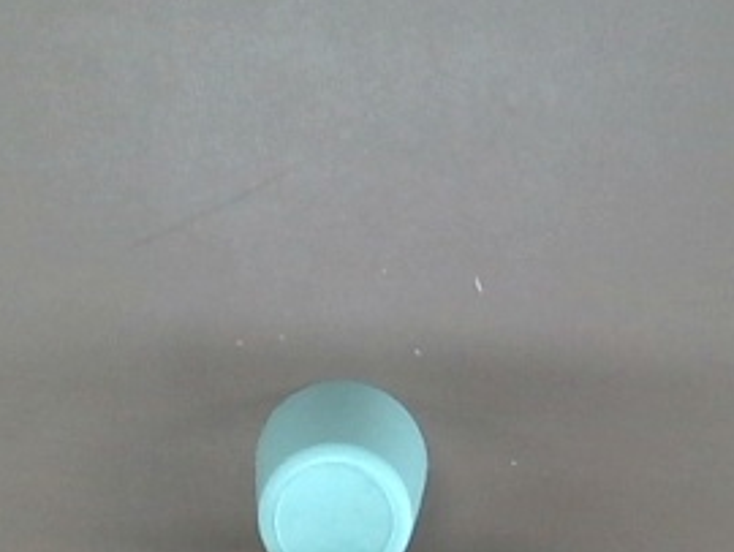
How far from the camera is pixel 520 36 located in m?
0.444

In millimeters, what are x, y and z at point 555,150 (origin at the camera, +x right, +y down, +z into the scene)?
(78, -51, 448)

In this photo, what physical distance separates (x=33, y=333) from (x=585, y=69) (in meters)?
0.257

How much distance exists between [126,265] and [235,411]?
78 millimetres

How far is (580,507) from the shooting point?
1.505 feet

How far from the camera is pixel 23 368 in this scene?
45.6cm

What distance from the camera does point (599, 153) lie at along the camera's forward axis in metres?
0.448

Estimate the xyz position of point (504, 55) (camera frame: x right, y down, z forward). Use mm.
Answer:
(56, -88, 445)

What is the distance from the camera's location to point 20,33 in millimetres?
446

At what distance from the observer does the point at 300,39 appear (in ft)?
1.460

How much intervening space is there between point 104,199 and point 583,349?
0.698 ft

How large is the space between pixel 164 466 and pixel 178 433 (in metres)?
0.016

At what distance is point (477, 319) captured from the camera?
1.486ft

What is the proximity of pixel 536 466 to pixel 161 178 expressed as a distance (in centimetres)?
20.3

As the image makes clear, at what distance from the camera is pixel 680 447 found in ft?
1.497

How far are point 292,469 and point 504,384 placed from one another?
121 mm

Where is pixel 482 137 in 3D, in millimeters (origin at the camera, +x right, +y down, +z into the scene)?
(48, -56, 447)

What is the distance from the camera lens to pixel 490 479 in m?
0.458
